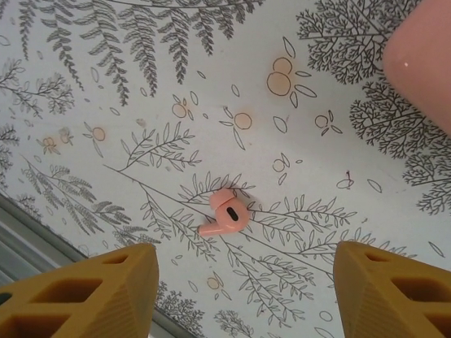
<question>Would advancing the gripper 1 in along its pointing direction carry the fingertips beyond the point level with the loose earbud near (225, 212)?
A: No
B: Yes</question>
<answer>A</answer>
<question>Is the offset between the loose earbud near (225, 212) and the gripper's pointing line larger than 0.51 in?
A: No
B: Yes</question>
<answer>B</answer>
